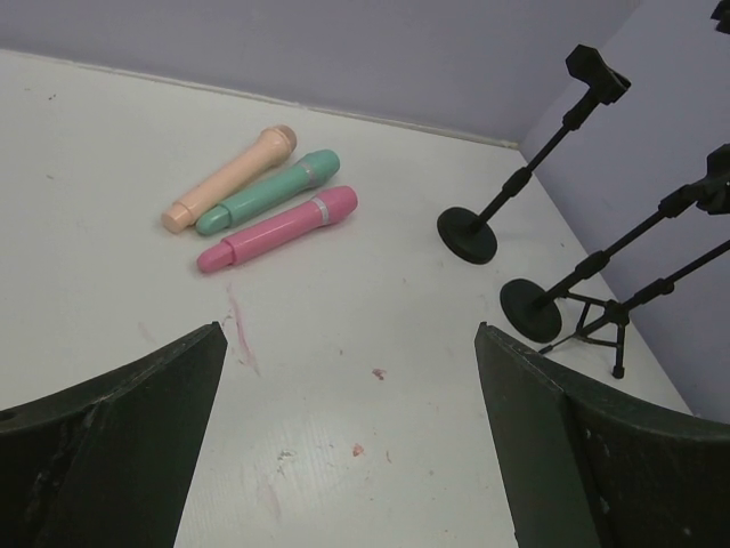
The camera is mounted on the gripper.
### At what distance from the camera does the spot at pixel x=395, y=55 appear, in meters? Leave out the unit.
0.744

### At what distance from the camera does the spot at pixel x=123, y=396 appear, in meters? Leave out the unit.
0.089

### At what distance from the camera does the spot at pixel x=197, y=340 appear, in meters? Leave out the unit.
0.129

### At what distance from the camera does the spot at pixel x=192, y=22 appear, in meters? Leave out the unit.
0.594

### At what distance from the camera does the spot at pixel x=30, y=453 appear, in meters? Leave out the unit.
0.065

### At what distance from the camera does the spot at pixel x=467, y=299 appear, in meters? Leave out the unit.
0.649

